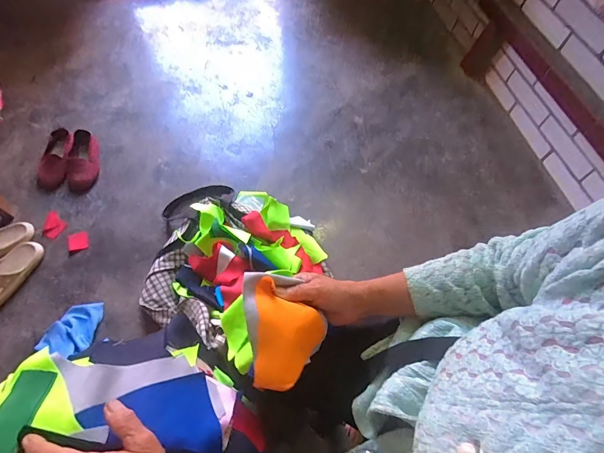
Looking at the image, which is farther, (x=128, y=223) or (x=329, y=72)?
(x=329, y=72)

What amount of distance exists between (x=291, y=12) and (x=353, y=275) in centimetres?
147.8

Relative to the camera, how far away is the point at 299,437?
761mm

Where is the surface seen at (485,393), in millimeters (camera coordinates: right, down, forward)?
(135, 123, 251)

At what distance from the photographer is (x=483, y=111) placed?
135.2 cm

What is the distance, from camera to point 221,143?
1217 mm

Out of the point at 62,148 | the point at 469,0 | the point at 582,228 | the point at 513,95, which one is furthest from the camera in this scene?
the point at 469,0

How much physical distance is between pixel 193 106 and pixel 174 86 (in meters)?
0.158

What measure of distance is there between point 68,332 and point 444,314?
0.880m

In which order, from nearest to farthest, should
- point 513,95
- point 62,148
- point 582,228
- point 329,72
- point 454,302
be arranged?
point 582,228, point 454,302, point 62,148, point 513,95, point 329,72

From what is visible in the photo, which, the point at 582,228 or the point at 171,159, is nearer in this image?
the point at 582,228

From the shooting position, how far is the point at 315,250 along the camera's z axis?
963 millimetres

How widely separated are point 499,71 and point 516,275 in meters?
1.335

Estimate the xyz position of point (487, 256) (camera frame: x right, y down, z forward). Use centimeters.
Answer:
(22.7, 3.7, 41.5)

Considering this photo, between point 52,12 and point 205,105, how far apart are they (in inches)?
29.95

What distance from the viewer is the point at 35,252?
0.941m

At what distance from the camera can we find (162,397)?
0.387m

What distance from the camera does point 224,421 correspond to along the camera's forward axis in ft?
1.289

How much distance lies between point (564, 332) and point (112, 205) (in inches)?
44.62

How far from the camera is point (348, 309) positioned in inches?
16.83

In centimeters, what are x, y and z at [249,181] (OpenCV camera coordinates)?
(-18.1, -15.6, 116.2)

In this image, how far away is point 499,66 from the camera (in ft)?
4.461

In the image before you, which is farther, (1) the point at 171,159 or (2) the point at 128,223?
(1) the point at 171,159
